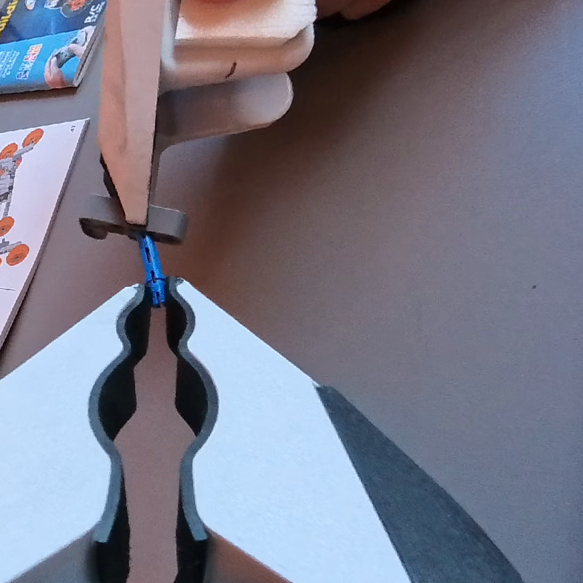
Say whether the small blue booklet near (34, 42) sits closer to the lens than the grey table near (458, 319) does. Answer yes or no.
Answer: no
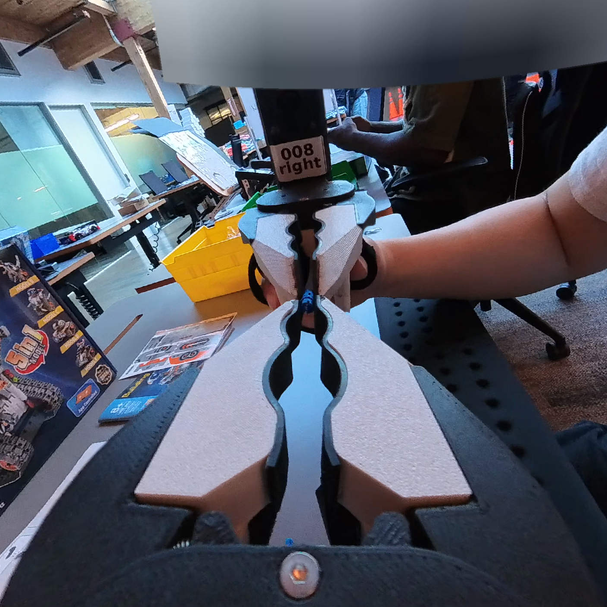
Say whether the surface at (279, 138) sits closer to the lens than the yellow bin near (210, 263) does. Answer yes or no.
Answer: yes
